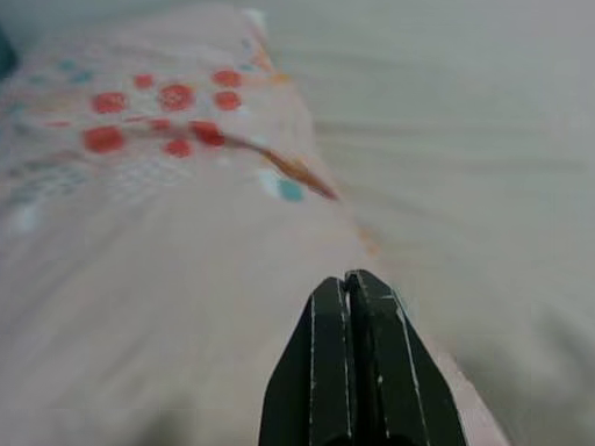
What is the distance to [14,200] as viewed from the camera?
0.35 meters

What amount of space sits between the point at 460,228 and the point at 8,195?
0.39 meters

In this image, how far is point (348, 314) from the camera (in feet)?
0.29

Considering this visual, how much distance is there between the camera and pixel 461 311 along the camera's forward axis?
0.40 m

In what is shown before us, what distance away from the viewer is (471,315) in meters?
0.40

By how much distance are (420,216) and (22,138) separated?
36.6 cm

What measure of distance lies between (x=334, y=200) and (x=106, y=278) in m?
0.19

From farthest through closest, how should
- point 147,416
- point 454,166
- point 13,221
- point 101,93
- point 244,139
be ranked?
point 454,166
point 101,93
point 244,139
point 13,221
point 147,416

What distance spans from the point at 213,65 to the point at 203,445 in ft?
1.20

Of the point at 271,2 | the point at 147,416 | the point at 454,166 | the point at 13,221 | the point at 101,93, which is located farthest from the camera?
the point at 271,2

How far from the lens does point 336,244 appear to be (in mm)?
334

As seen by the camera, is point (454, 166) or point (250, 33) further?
point (250, 33)

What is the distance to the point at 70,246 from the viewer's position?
310 millimetres

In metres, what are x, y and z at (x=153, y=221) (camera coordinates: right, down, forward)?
(-0.099, -0.001, 0.322)

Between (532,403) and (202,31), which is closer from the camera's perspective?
(532,403)

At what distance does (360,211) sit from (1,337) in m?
0.32

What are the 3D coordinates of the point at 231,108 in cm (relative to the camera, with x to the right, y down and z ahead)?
(-6.0, -10.3, 42.4)

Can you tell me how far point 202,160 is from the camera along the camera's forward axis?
369 millimetres

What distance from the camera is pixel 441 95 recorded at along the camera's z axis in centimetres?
58.9

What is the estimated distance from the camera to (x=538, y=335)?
0.38 m

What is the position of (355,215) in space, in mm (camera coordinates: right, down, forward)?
(56, -8, 466)

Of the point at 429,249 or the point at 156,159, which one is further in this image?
the point at 429,249

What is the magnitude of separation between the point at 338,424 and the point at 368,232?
1.290 feet
